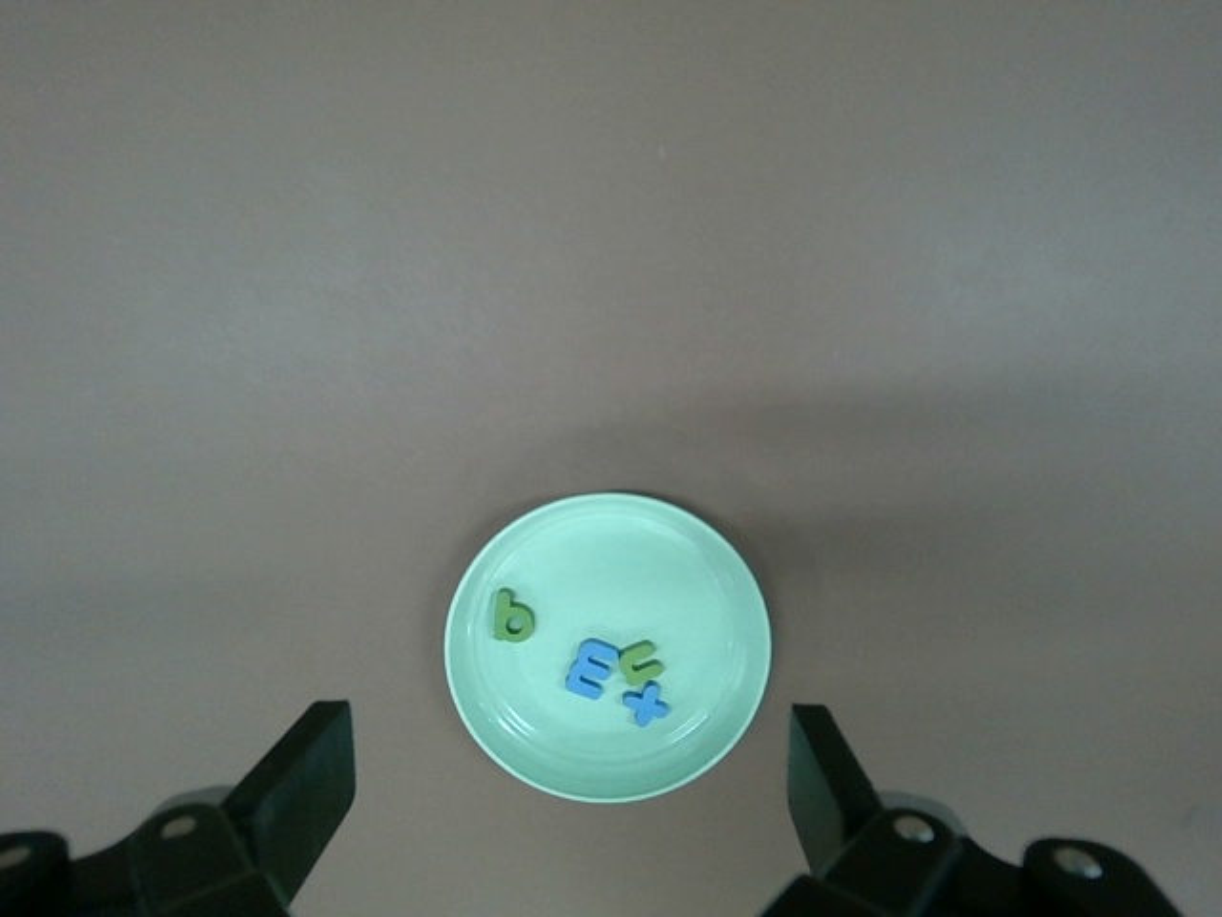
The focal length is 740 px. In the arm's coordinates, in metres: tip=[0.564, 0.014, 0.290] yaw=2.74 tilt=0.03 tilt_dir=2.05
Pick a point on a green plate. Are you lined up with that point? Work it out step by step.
Green plate: at (552, 746)
Spot straight below the gripper: (589, 515)
Error right in the picture ≈ -0.028 m
Error up in the picture ≈ -0.153 m
Picture right, in the arm's axes = (cos(yaw), sin(yaw)) = (cos(2.74), sin(2.74)) = (-0.920, 0.391)
Picture up, in the arm's axes = (-sin(yaw), cos(yaw)) = (-0.391, -0.920)
Move = error right · picture right + error up · picture up = -0.028 · (-0.920, 0.391) + (-0.153) · (-0.391, -0.920) = (0.086, 0.130) m
New position = tip + move = (0.564, 0.014) + (0.086, 0.130) = (0.650, 0.144) m
Distance to move = √(0.086² + 0.130²) = 0.156 m
Lined up (within 0.02 m)? 0.156 ≥ 0.02, so no
